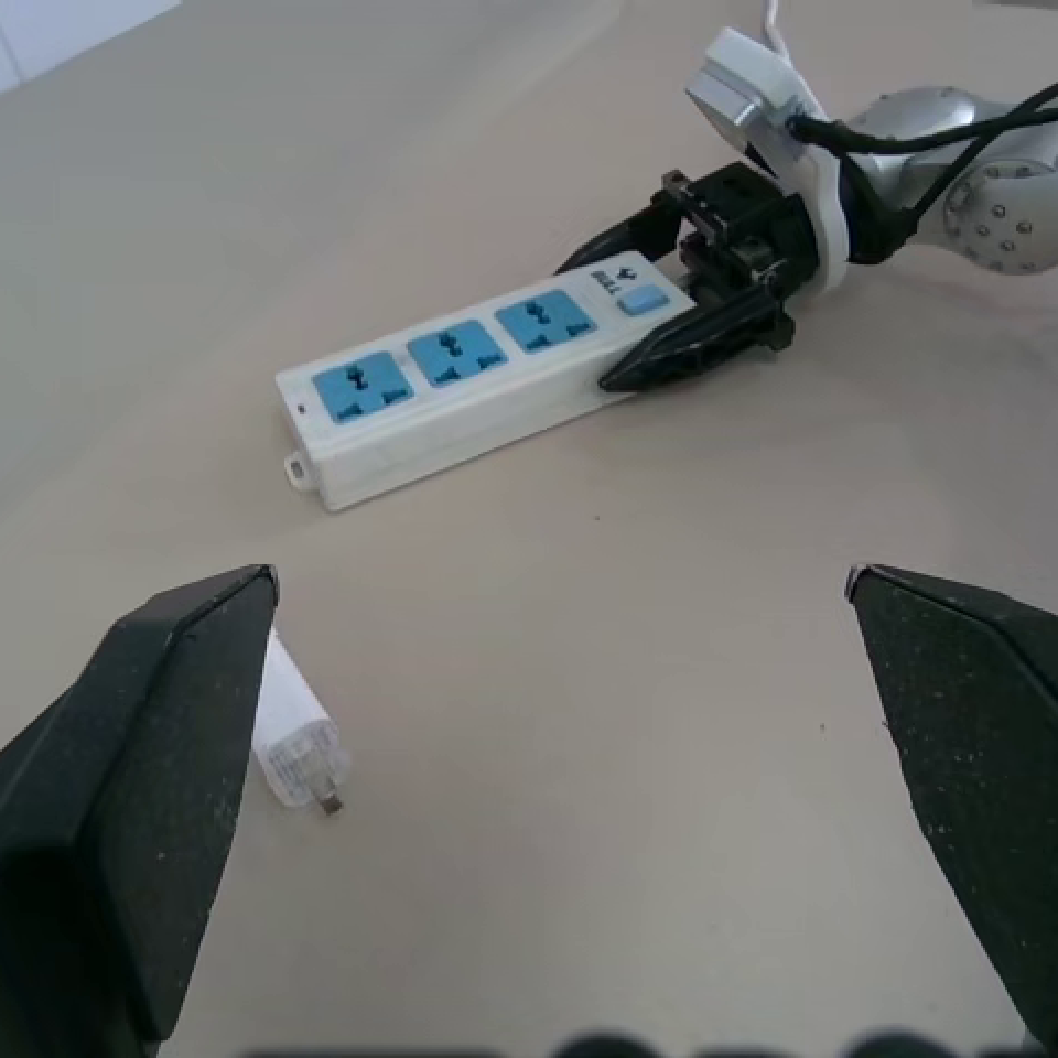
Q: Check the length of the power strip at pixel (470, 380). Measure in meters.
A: 0.165
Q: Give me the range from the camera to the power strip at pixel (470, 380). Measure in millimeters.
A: 337
